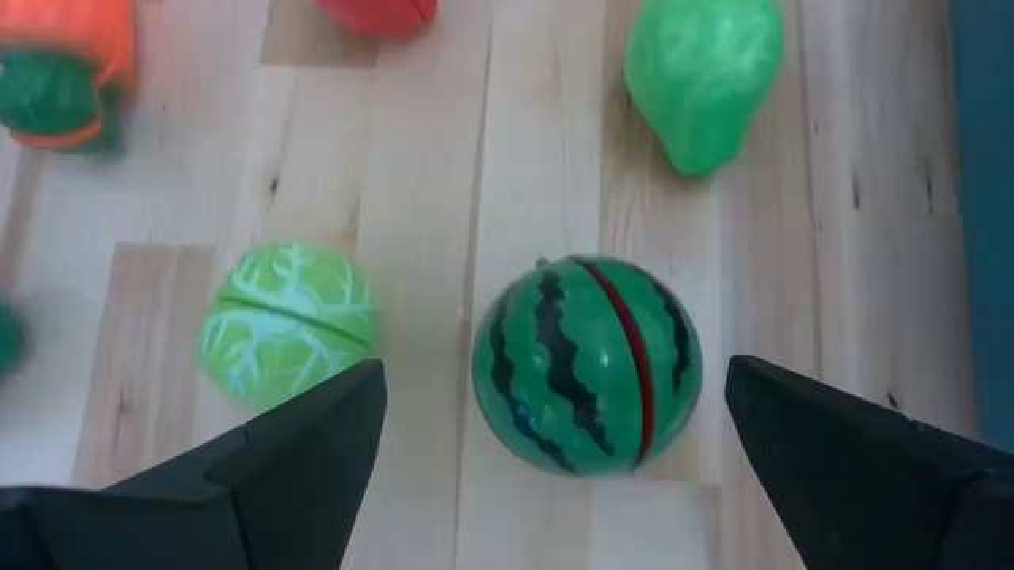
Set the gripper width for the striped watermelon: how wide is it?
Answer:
5.8 centimeters.
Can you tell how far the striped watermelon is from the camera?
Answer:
11.8 centimeters.
